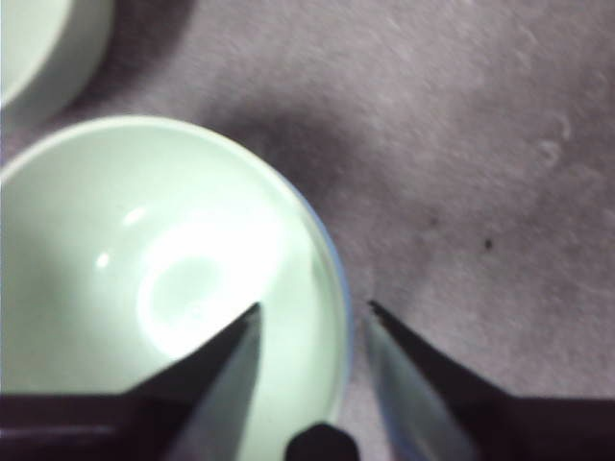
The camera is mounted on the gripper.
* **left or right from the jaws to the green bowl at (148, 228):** Left
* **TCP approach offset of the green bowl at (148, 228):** 6 cm
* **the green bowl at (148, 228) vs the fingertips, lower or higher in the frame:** Higher
